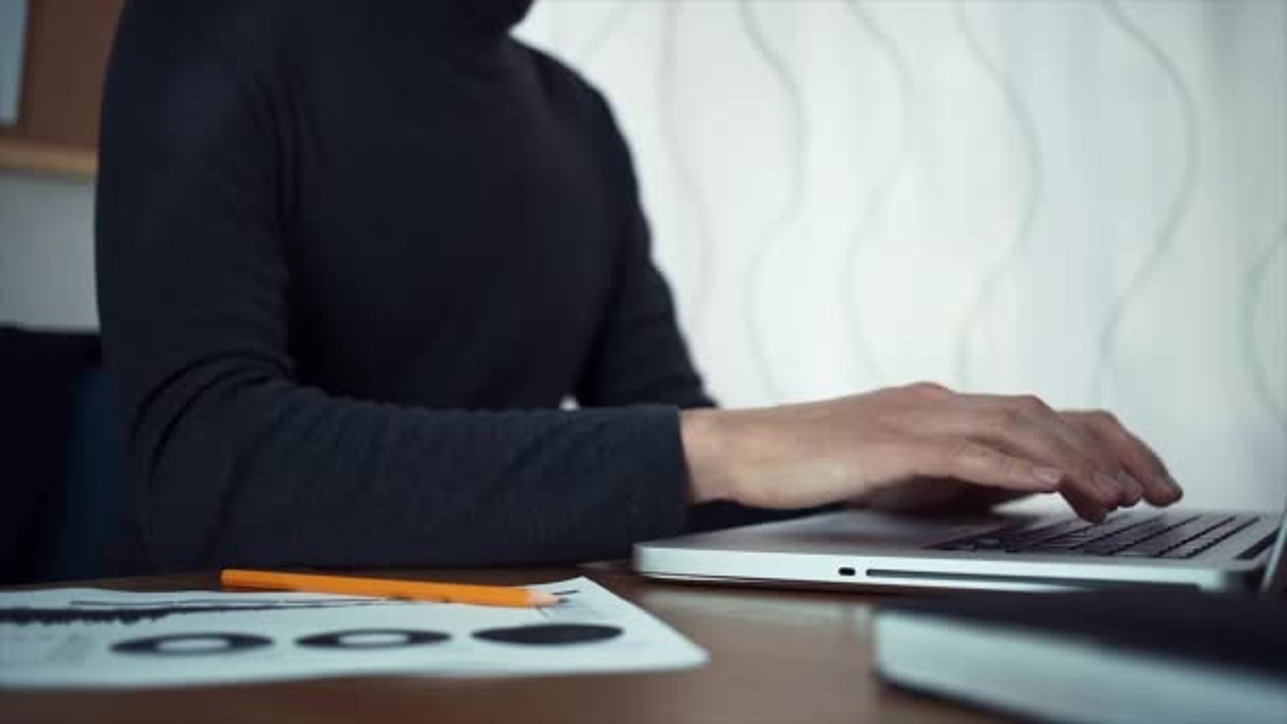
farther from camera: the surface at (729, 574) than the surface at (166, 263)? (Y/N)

N

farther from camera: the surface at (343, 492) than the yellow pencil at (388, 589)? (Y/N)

Y

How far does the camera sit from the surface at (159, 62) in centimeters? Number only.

121.6

